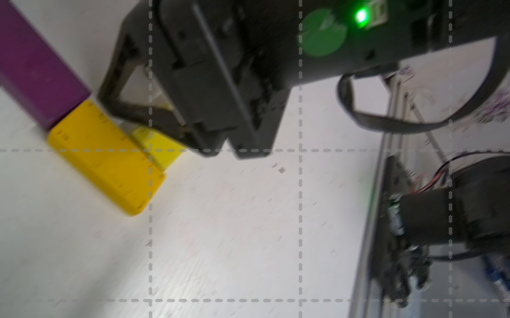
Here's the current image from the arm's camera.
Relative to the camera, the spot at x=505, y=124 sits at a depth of 610 mm.
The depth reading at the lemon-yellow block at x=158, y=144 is 167 mm.
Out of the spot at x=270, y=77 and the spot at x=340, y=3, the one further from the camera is the spot at x=270, y=77.
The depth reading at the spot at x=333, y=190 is 328 mm.
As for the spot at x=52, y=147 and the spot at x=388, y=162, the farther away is the spot at x=388, y=162.
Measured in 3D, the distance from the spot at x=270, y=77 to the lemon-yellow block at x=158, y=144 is 79 mm.
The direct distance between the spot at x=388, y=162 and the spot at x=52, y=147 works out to 440 mm.
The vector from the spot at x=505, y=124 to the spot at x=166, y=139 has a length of 673 mm.
